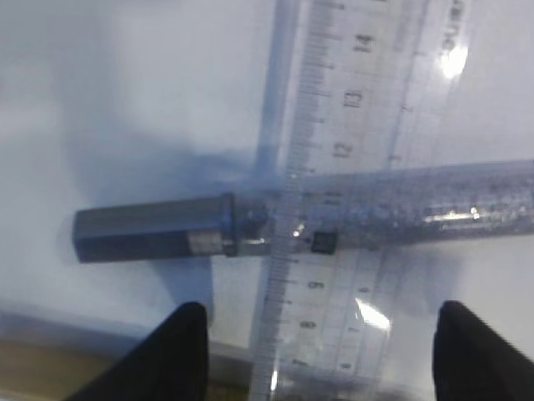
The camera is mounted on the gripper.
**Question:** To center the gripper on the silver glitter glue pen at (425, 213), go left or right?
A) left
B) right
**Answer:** B

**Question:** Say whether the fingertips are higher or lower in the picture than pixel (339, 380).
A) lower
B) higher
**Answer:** B

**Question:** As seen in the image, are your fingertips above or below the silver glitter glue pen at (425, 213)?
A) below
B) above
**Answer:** A

